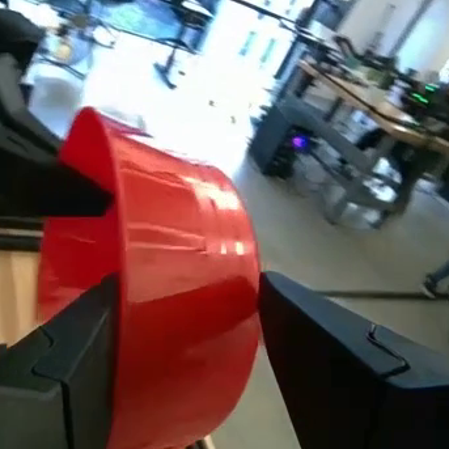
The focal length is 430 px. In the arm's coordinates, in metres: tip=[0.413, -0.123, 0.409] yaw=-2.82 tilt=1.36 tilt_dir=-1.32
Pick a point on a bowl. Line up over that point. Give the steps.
Bowl: pixel (164, 304)
Where the gripper would land: (203, 296)
Gap right in the picture ≈ -0.011 m
Gap up in the picture ≈ -0.009 m
Picture right, in the arm's axes = (cos(yaw), sin(yaw)) = (cos(-2.82), sin(-2.82)) = (-0.949, -0.316)
Picture up, in the arm's axes = (-sin(yaw), cos(yaw)) = (0.316, -0.949)
Move = gap right × picture right + gap up × picture up = -0.011 × (-0.949, -0.316) + (-0.009) × (0.316, -0.949) = (0.008, 0.012) m
Goal = tip + move = (0.413, -0.123) + (0.008, 0.012) = (0.421, -0.111) m
Distance to move = √(0.008² + 0.012²) = 0.014 m
Lined up before the move (within 0.02 m)? 0.014 < 0.02, so yes
